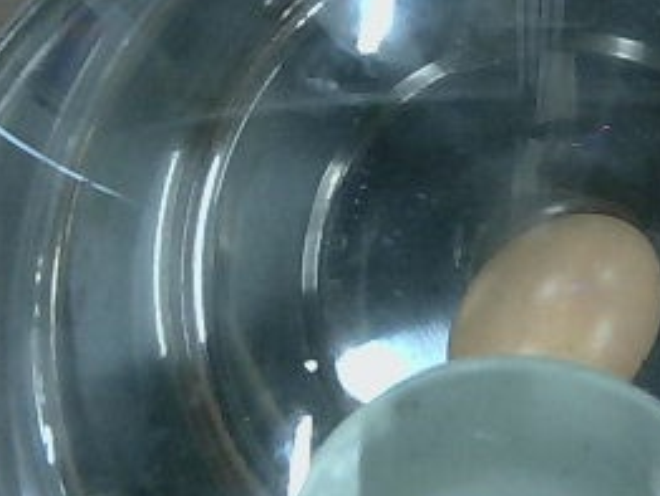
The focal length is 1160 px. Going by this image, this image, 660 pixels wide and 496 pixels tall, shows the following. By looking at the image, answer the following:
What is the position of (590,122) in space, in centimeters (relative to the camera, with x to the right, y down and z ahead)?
(6.6, -3.2, 29.0)

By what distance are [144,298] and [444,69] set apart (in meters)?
0.091

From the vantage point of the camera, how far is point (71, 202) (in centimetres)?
25.4

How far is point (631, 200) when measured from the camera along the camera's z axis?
29.9 centimetres

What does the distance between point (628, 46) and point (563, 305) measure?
68 mm

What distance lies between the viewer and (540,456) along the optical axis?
0.159m

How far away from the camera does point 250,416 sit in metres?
0.303

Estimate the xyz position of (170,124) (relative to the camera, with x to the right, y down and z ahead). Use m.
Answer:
(-0.036, -0.028, 0.264)

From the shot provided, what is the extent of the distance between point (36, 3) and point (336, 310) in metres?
0.125

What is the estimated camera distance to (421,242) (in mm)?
308

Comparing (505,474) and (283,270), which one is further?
(283,270)

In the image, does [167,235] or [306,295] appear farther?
[306,295]

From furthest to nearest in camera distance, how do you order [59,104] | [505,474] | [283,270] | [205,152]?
[283,270] > [205,152] > [59,104] > [505,474]

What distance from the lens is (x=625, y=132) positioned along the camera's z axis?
11.41 inches

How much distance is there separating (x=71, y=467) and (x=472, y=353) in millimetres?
102

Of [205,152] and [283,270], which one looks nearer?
[205,152]

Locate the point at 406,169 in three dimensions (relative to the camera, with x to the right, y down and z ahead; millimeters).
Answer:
(20, -20, 301)

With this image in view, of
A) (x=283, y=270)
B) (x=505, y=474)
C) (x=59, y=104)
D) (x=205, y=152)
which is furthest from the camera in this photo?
(x=283, y=270)

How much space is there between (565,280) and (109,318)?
11.4 centimetres

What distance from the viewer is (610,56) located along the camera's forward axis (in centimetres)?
27.7

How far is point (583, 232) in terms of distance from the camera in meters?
0.302

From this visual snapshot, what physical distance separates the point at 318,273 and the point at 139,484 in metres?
0.069

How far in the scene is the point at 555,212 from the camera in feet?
0.998
